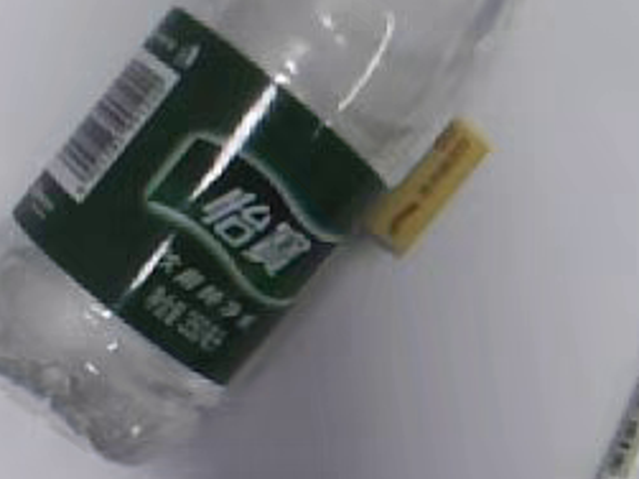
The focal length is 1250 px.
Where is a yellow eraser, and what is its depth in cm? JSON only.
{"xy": [408, 207], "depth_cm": 28.6}
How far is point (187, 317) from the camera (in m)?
0.243
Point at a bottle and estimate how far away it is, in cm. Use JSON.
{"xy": [306, 72], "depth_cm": 23.6}
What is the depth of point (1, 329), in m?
0.252
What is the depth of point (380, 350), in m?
0.303
